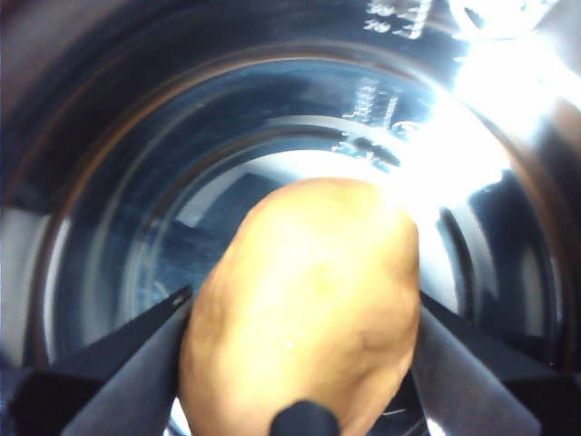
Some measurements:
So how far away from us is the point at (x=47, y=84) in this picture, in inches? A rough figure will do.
Its depth is about 4 in.
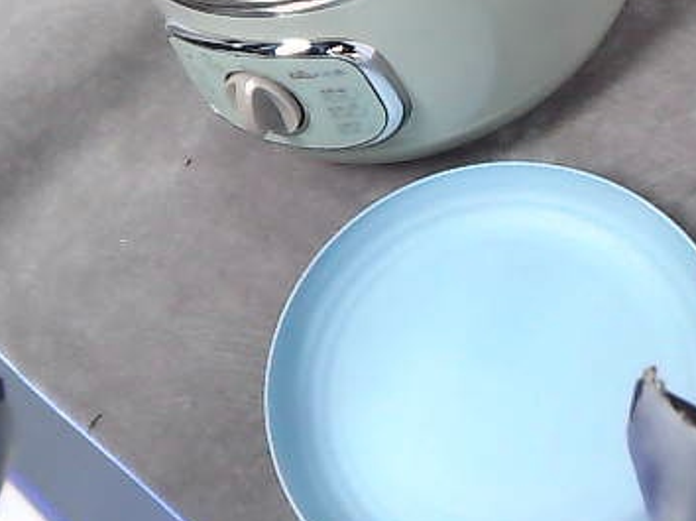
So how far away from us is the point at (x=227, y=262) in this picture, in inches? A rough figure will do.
Its depth is about 19 in.
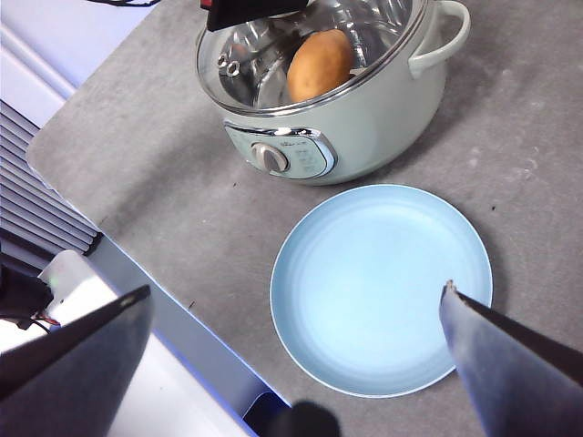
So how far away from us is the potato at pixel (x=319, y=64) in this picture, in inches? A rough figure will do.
Its depth is about 17 in.
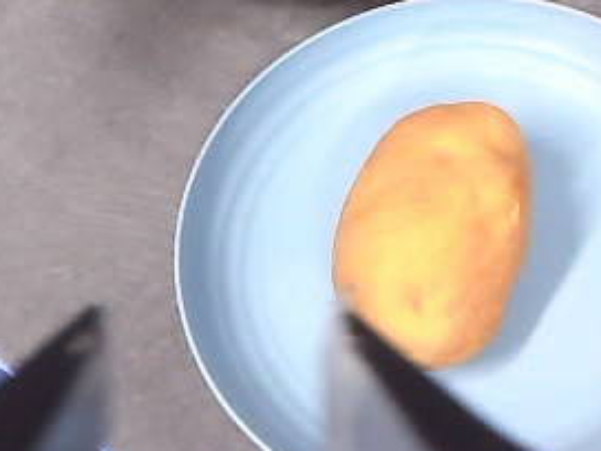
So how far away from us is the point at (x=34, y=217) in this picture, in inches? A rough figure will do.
Its depth is about 17 in.
